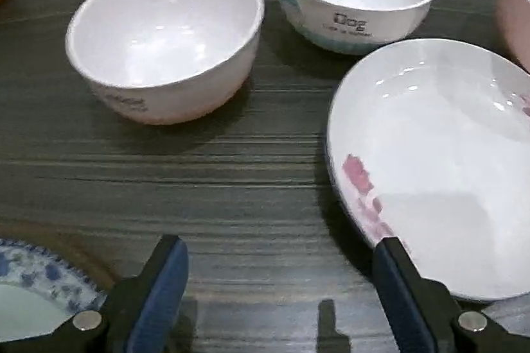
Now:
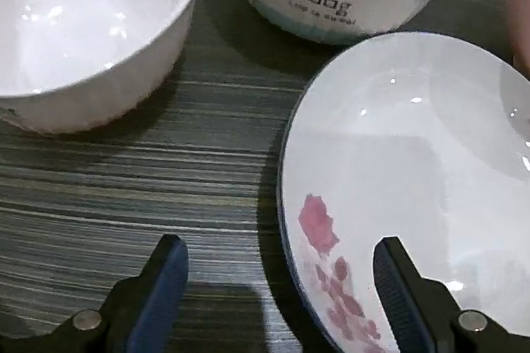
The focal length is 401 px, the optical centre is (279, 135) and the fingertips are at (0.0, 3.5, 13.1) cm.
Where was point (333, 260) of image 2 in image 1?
[370, 199]
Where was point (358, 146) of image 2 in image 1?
[383, 123]
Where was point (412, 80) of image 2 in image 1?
[420, 73]
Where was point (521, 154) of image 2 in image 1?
[517, 121]
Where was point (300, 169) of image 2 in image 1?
[342, 143]
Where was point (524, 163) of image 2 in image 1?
[520, 128]
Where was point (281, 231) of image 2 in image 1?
[332, 184]
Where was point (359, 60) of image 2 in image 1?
[376, 62]
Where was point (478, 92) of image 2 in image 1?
[475, 77]
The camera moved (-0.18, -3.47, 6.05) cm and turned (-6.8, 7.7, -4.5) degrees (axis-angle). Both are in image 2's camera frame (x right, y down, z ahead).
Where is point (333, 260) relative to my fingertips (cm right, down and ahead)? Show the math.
Match in image 1: (370, 199)
Lens distortion: small
Without the rotation = (370, 199) rotated by (6.8, -7.7, 4.5) degrees = (311, 155)
Parallax in y = 155 - 260 = -105 px
Pixels from centre = 155 - 135 = 20 px
Depth = (focal length · move down - pixels from centre · move ahead) / parallax = (401 · (-3.47) - 20 · 6.05) / (-105) = (-1391.47 - 121) / (-105) = -1512.47 / (-105) = 14.4 cm
Right of the camera ≈ 2.0 cm
Down from the camera ≈ 4.7 cm
Offset = (right, down, depth) - fingertips = (2.0, 4.7, 14.4) - (0.0, 3.5, 13.1) = (2.0, 1.2, 1.3) cm
Between the fingers? maybe
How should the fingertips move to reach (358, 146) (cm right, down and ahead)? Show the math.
Match in image 1: (383, 123)
Lens distortion: small
Without the rotation = (383, 123) rotated by (6.8, -7.7, 4.5) degrees = (330, 82)
Parallax in y = 82 - 146 = -64 px
Pixels from centre = 82 - 135 = -53 px
Depth = (focal length · move down - pixels from centre · move ahead) / parallax = (401 · (-3.47) - (-53) · 6.05) / (-64) = (-1391.47 - (-320.65)) / (-64) = -1070.82 / (-64) = 16.7 cm
Right of the camera = (x - centre x) · depth / focal length = (358 - 279) · 16.7 / 401 = 3.3 cm
Down from the camera = (y - centre y) · depth / focal length = (146 - 135) · 16.7 / 401 = 0.5 cm
Offset = (right, down, depth) - fingertips = (3.3, 0.5, 16.7) - (0.0, 3.5, 13.1) = (3.3, -3.0, 3.6) cm
Between the fingers? no
